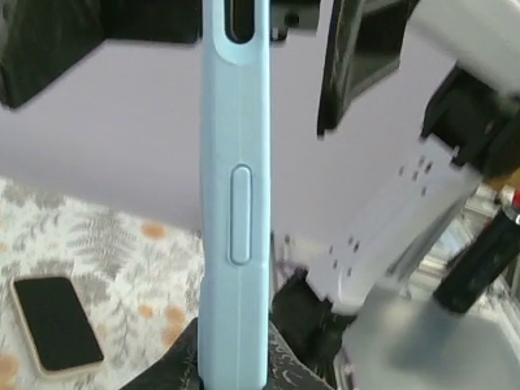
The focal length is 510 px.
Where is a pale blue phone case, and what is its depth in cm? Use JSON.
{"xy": [234, 69], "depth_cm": 9.2}
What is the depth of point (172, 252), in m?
0.77
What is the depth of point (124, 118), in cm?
77.5
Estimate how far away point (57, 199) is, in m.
0.77
